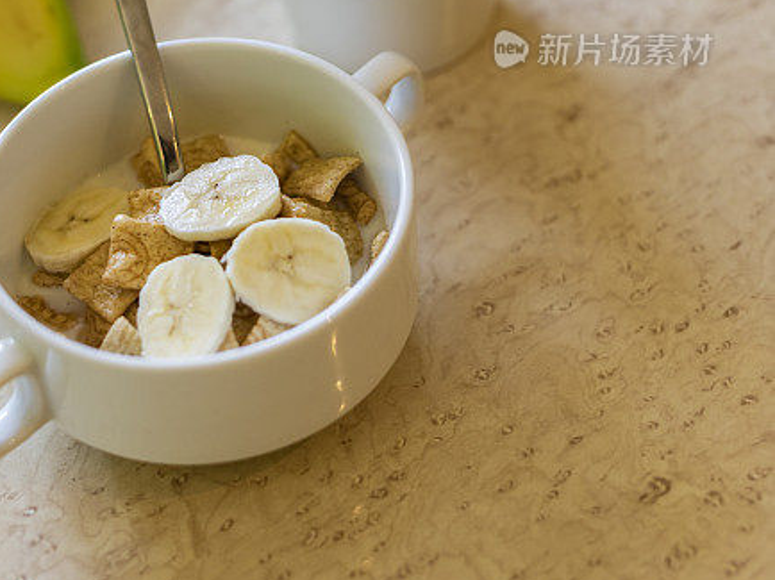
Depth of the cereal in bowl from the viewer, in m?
0.566 meters
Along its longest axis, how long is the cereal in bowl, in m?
0.097 meters
